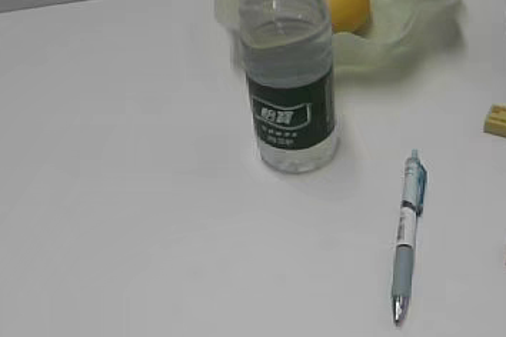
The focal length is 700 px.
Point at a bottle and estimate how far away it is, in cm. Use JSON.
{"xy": [286, 24], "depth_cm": 41.7}
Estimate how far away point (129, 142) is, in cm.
53.4
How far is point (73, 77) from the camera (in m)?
0.589
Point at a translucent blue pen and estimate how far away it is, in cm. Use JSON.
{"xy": [416, 174], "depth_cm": 48.9}
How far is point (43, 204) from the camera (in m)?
0.494
